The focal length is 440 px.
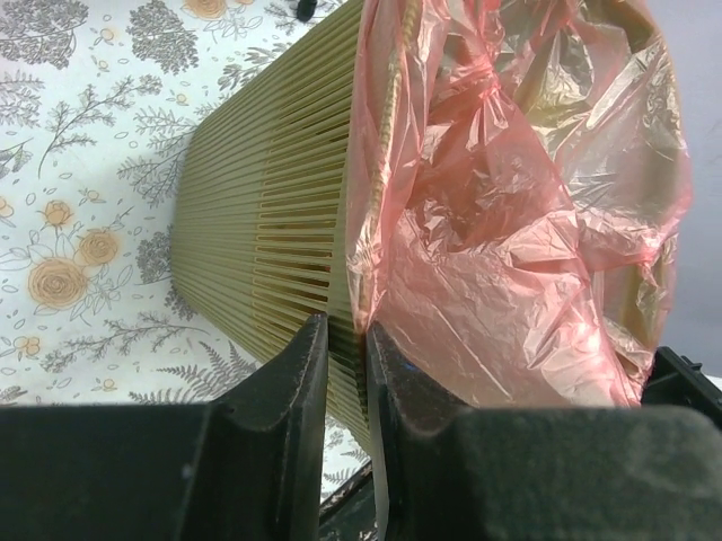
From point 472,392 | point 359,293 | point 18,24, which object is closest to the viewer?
point 359,293

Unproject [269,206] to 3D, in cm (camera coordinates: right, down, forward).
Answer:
(-4.1, -3.3, 21.8)

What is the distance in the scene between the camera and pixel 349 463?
51.2 centimetres

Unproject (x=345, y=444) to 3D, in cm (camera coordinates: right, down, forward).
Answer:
(-0.7, 19.6, 50.9)

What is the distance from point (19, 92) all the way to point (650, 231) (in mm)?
455

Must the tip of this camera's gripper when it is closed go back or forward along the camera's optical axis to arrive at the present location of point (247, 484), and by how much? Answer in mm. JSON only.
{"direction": "back", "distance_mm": 103}

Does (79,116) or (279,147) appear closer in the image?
(279,147)

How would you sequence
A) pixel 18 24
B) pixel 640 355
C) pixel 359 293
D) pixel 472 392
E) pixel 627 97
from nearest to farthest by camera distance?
1. pixel 359 293
2. pixel 472 392
3. pixel 627 97
4. pixel 640 355
5. pixel 18 24

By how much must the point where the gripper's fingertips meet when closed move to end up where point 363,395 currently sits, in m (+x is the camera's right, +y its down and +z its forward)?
(0.005, 0.020, -0.008)

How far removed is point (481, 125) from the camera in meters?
0.233

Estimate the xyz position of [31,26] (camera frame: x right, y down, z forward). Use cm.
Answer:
(-24.8, -19.2, 33.8)

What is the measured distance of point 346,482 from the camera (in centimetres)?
51.4

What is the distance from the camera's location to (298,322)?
18.0 centimetres

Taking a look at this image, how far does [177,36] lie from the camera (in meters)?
0.397

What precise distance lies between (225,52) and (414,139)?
34.2cm

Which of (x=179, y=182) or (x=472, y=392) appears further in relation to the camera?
(x=179, y=182)

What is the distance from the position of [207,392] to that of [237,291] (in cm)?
21.0

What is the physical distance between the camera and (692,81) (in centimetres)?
60.9

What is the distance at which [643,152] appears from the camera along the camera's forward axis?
0.265 metres

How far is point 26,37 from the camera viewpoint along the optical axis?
0.336m

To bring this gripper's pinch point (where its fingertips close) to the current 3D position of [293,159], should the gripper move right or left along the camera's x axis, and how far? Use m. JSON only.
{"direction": "left", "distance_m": 0.025}

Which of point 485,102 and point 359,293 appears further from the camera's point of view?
point 485,102

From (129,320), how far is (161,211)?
100 millimetres

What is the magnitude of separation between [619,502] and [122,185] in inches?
16.40

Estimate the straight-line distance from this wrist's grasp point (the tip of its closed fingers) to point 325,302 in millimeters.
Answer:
16

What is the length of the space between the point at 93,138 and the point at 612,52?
0.379m

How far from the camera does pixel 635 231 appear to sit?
268 mm
